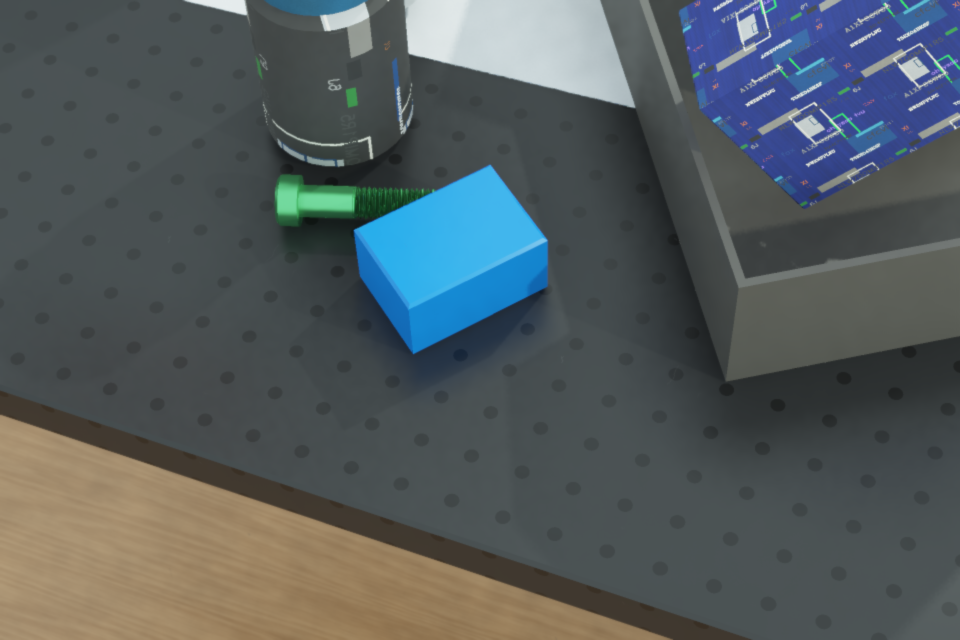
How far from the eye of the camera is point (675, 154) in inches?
36.70

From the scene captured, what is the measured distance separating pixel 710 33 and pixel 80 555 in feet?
3.385

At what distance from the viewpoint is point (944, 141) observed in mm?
987

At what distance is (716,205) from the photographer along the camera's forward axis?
0.879m

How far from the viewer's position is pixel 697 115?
39.38 inches

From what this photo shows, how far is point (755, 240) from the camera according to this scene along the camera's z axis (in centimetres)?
95.6

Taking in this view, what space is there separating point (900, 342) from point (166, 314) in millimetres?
342

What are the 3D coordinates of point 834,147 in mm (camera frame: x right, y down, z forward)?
(155, -76, 879)

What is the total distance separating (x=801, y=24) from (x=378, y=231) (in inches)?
8.49

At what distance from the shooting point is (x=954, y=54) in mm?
840

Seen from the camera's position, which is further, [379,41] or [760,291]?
[379,41]

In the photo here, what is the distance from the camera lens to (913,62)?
84.1cm

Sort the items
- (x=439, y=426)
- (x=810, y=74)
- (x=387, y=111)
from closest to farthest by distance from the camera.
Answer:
(x=810, y=74), (x=439, y=426), (x=387, y=111)

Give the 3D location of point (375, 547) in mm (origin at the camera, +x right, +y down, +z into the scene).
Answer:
(-91, 197, 1737)

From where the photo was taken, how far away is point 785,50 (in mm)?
836

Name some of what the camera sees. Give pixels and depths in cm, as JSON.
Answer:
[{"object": "bolt", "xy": [336, 201], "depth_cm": 95.7}]

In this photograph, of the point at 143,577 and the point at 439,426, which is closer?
the point at 439,426

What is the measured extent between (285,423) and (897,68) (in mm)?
312
